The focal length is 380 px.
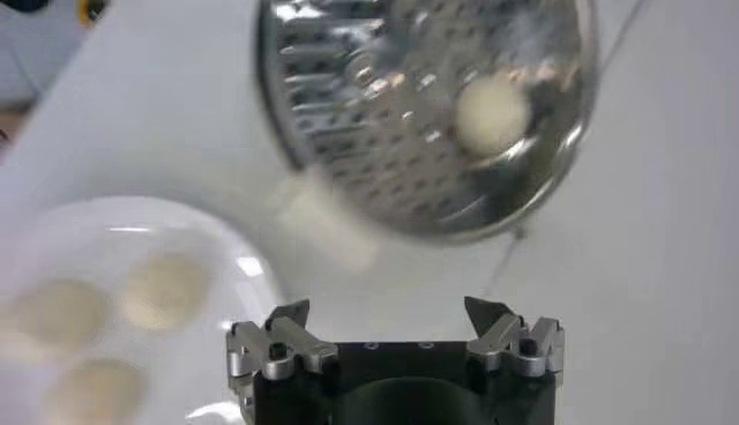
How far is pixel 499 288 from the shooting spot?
1.965 feet

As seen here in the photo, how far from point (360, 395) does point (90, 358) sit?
1.343 ft

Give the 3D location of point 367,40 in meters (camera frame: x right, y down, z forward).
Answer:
(-0.004, -0.158, 0.337)

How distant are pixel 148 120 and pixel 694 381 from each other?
101.5 centimetres

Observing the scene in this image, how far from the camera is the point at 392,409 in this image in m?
0.126

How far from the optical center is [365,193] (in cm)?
35.4

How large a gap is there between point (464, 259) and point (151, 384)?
0.437m

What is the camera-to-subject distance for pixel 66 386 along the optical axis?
39.2cm

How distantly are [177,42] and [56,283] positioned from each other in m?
0.281

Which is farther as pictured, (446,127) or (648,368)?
(648,368)

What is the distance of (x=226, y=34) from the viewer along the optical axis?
0.426 metres

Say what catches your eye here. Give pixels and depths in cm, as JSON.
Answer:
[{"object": "steamer", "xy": [348, 139], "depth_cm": 34.0}]

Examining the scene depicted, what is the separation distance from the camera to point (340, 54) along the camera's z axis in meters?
0.328

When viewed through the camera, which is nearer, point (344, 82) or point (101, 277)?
point (344, 82)

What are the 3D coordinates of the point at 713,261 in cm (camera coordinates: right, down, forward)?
(65.3, 8.1, 72.2)

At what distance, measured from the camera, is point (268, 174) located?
0.459 m

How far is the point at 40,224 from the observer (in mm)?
373

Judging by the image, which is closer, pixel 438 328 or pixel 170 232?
pixel 170 232
